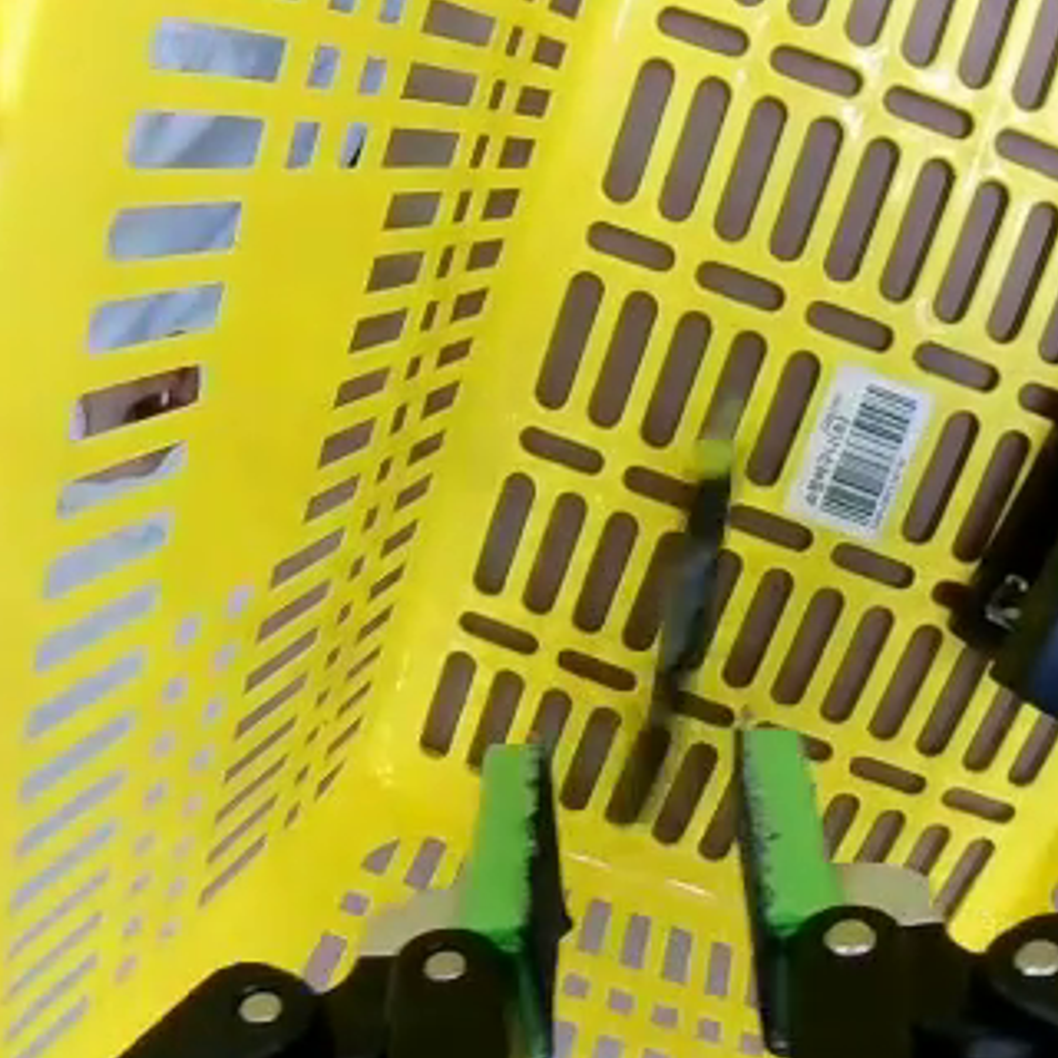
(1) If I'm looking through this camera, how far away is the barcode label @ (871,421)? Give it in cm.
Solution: The camera is 28.0 centimetres from the barcode label @ (871,421).
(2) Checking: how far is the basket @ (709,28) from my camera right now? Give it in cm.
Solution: I'd estimate 26.4 centimetres.
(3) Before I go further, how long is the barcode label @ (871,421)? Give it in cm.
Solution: Best guess, 3.8 centimetres.
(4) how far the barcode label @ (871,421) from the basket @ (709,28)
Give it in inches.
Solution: Around 4.0 inches.
